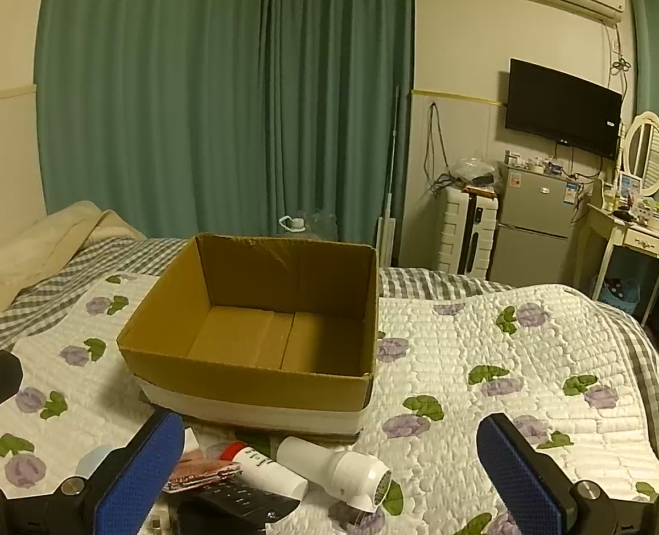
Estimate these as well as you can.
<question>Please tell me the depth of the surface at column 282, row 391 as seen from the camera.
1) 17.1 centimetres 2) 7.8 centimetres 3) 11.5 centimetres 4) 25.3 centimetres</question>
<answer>4</answer>
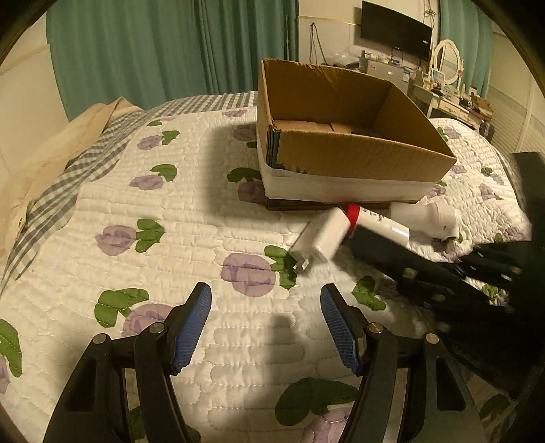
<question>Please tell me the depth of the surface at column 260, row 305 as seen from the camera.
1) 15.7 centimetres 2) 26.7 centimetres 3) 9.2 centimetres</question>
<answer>1</answer>
